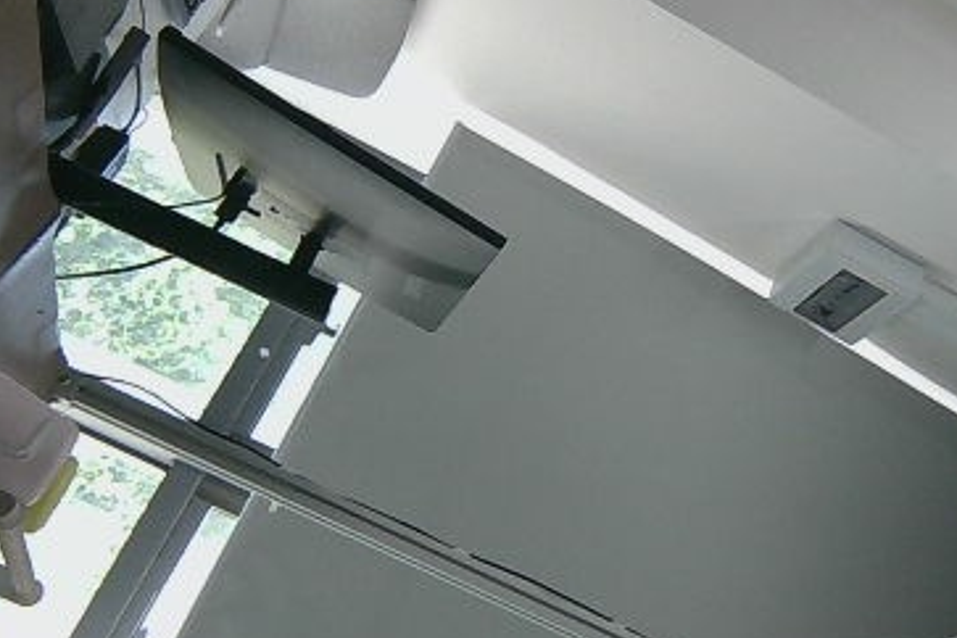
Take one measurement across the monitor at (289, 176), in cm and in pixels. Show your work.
Real size ≈ 31.2 cm
Edge pixels: (164, 101), (471, 286)
Apparent size = √((471 − 164)² + (286 − 101)²) = 358 px
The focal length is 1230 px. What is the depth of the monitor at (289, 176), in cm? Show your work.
Distance = focal length × real size ÷ apparent size = 1230 × 31.2 ÷ 358 = 107.2 cm
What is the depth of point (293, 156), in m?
1.037
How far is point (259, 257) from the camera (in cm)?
119.7
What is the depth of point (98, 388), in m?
1.329
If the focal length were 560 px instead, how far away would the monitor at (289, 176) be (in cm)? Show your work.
Distance = focal length × real size ÷ apparent size = 560 × 31.2 ÷ 358 = 48.8 cm
